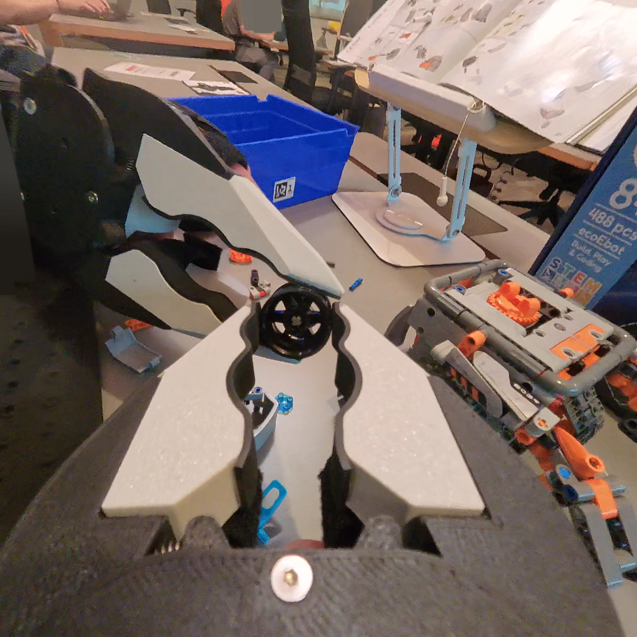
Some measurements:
the spot at x=471, y=54/the spot at x=200, y=13 farther from lens = The spot at x=200, y=13
the spot at x=556, y=489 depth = 0.5 ft
the spot at x=200, y=13–the spot at x=254, y=79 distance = 9.5 ft
depth reading for the spot at x=254, y=79 = 4.7 ft
the spot at x=547, y=230 z distance from camera = 7.9 ft
measured depth of the spot at x=345, y=91 = 9.4 ft
